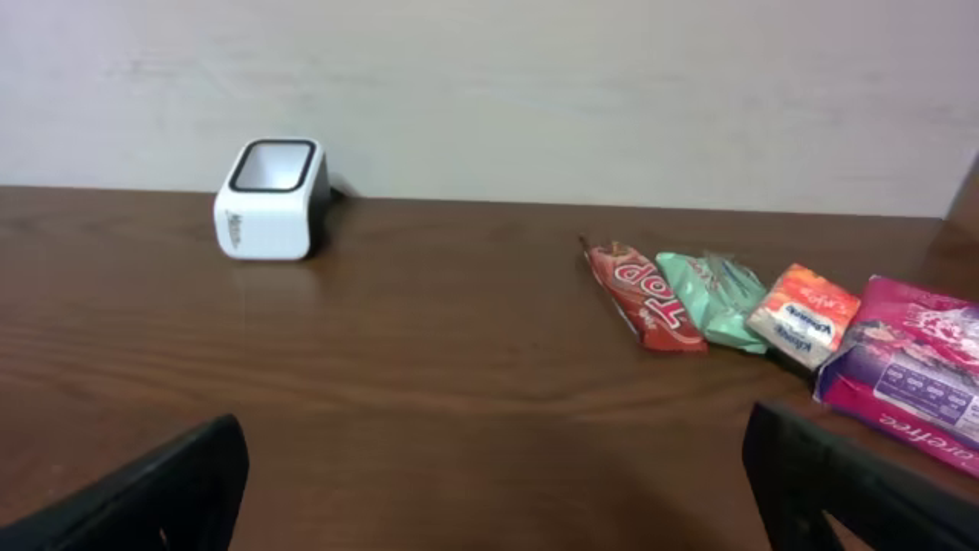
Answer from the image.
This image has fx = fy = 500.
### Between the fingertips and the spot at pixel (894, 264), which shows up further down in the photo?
The fingertips are further down in the photo.

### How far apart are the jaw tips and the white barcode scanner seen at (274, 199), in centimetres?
The gap is 42.3 cm.

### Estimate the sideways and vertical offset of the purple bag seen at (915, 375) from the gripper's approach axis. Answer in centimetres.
Aligning the claw with the purple bag seen at (915, 375) in gripper coordinates takes 25.2 cm to the right and 10.4 cm down.

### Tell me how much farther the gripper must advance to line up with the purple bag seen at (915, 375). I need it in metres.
About 0.168 m, forward only.

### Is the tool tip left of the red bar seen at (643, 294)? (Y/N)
Y

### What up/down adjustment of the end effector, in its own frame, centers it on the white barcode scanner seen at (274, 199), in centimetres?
It's 5.6 cm down.

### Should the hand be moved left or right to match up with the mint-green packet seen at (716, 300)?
Right.

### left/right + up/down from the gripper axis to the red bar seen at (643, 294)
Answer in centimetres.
To line the gripper up with the red bar seen at (643, 294) in its own frame, it should move 12.8 cm to the right and 11.3 cm down.

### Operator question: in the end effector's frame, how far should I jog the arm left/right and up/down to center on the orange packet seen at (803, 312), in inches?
You'd move 8.5 in to the right and 3.6 in down.

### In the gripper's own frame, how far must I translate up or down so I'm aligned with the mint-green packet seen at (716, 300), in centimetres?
Move the gripper 11.0 cm down.

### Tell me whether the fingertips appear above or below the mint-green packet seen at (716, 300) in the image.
The fingertips appear below the mint-green packet seen at (716, 300) in the image.

